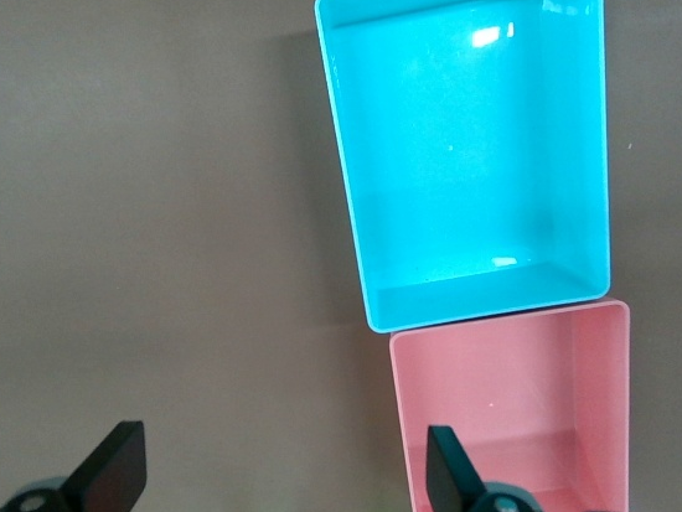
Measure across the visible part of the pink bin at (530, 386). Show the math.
Real size ≈ 26.3 cm
Edges: (402, 438), (628, 407)
Size in pixels = √((628 − 402)² + (438 − 407)²) = 228 px
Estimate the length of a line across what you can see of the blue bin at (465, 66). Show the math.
Real size ≈ 25.7 cm
Edges: (341, 160), (603, 117)
Size in pixels = √((603 − 341)² + (160 − 117)²) = 266 px
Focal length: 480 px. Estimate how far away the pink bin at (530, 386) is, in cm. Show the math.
Distance from the camera = focal length × real size / size in pixels = 480 × 26.3 / 228 = 55.4 cm
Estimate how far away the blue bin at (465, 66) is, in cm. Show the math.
Distance from the camera = focal length × real size / size in pixels = 480 × 25.7 / 266 = 46.4 cm
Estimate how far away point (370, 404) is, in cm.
61.8
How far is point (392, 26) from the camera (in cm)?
50.3
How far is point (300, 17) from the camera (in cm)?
50.3
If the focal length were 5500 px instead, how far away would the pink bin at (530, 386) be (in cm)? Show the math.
Distance from the camera = focal length × real size / size in pixels = 5500 × 26.3 / 228 = 634.4 cm
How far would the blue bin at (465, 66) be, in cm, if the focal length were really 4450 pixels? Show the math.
Distance from the camera = focal length × real size / size in pixels = 4450 × 25.7 / 266 = 429.9 cm
